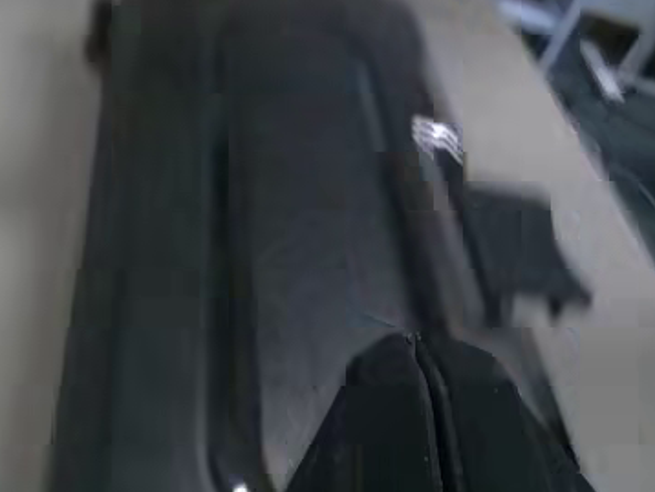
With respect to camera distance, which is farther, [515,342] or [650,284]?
[650,284]

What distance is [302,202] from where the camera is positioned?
0.136 metres

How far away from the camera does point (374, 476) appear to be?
63 mm

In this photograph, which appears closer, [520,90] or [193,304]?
[193,304]

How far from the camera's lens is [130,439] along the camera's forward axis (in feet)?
0.314

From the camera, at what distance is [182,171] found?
0.133 m

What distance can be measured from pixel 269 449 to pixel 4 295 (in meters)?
0.061

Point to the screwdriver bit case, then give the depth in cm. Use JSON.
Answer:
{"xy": [218, 408], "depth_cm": 10.2}

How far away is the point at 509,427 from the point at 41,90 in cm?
14.4

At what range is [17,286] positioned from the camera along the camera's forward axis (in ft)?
0.430

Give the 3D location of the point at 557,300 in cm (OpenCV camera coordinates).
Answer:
(5.6, 1.4, 17.4)

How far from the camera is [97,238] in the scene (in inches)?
4.68

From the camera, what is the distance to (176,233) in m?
0.122

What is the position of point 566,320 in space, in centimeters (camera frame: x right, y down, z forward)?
(5.9, 1.9, 17.4)

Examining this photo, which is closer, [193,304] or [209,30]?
[193,304]

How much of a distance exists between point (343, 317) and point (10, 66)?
4.32 inches

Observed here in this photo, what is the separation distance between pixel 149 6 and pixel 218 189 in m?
0.061

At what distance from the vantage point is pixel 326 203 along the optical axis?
0.452 ft
